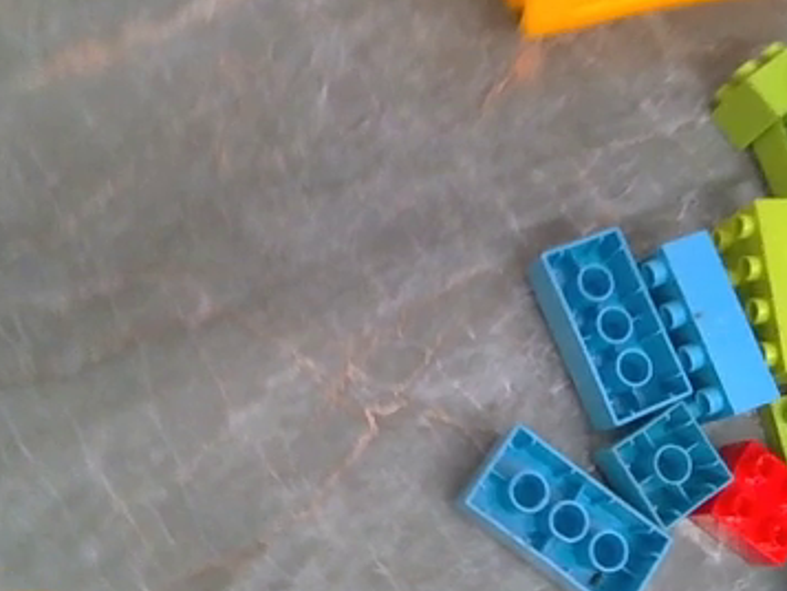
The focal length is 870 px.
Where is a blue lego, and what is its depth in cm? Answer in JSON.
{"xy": [699, 305], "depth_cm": 29.6}
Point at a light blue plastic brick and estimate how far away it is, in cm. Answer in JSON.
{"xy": [602, 316], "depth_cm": 30.5}
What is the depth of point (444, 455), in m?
0.297
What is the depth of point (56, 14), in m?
0.307
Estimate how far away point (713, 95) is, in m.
0.358
